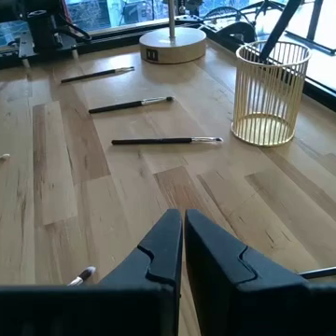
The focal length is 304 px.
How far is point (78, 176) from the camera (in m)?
0.35
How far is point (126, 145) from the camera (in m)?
0.39
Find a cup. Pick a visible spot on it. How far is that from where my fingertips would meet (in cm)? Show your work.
Where the fingertips would meet: at (186, 222), depth ≈ 10.9 cm
Cup: at (271, 92), depth ≈ 33.9 cm
Ahead = object depth - fingertip depth = 33.9 - 10.9 = 23.0 cm
Right of the fingertips ≈ 11.8 cm
Down from the fingertips ≈ -10.5 cm
Straight-line distance = √(ahead² + right² + down²) = √(23.0² + 11.8² + (-10.5)²) = 27.9 cm
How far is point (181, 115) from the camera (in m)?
0.44
